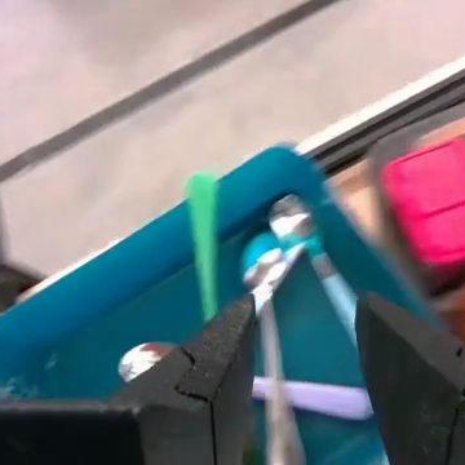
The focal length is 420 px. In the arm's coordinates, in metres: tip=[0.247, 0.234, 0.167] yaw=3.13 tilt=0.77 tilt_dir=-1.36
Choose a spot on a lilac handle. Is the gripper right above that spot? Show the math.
Lilac handle: at (336, 401)
Spot straight below the gripper: (344, 371)
Error right in the picture ≈ -0.006 m
Error up in the picture ≈ -0.018 m
Picture right, in the arm's axes = (cos(yaw), sin(yaw)) = (cos(3.13), sin(3.13)) = (-1.000, 0.012)
Picture up, in the arm's axes = (-sin(yaw), cos(yaw)) = (-0.012, -1.000)
Move = error right · picture right + error up · picture up = -0.006 · (-1.000, 0.012) + (-0.018) · (-0.012, -1.000) = (0.006, 0.018) m
New position = tip + move = (0.247, 0.234) + (0.006, 0.018) = (0.253, 0.252) m
Length of the move = √(0.006² + 0.018²) = 0.019 m
Lined up (within 0.02 m)? 0.019 < 0.02, so yes
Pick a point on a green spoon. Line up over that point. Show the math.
Green spoon: at (202, 187)
Spot straight below the gripper: (344, 371)
Error right in the picture ≈ -0.077 m
Error up in the picture ≈ 0.107 m
Picture right, in the arm's axes = (cos(yaw), sin(yaw)) = (cos(3.13), sin(3.13)) = (-1.000, 0.012)
Picture up, in the arm's axes = (-sin(yaw), cos(yaw)) = (-0.012, -1.000)
Move = error right · picture right + error up · picture up = -0.077 · (-1.000, 0.012) + 0.107 · (-0.012, -1.000) = (0.076, -0.108) m
New position = tip + move = (0.247, 0.234) + (0.076, -0.108) = (0.323, 0.126) m
Length of the move = √(0.076² + (-0.108)²) = 0.132 m
Lined up before the move (within 0.02 m)? 0.132 ≥ 0.02, so no
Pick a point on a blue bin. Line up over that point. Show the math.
Blue bin: at (47, 350)
Spot straight below the gripper: (344, 371)
Error right in the picture ≈ -0.217 m
Error up in the picture ≈ 0.018 m
Picture right, in the arm's axes = (cos(yaw), sin(yaw)) = (cos(3.13), sin(3.13)) = (-1.000, 0.012)
Picture up, in the arm's axes = (-sin(yaw), cos(yaw)) = (-0.012, -1.000)
Move = error right · picture right + error up · picture up = -0.217 · (-1.000, 0.012) + 0.018 · (-0.012, -1.000) = (0.217, -0.021) m
New position = tip + move = (0.247, 0.234) + (0.217, -0.021) = (0.464, 0.213) m
Length of the move = √(0.217² + (-0.021)²) = 0.218 m
Lined up before the move (within 0.02 m)? 0.218 ≥ 0.02, so no
